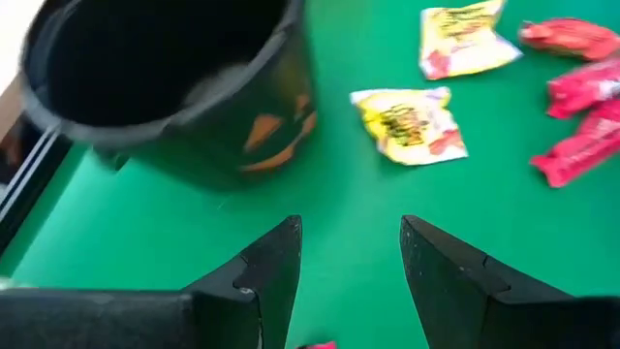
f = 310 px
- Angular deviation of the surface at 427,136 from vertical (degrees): 66
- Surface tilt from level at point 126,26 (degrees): 82
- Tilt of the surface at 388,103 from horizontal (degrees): 6
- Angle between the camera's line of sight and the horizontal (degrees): 65
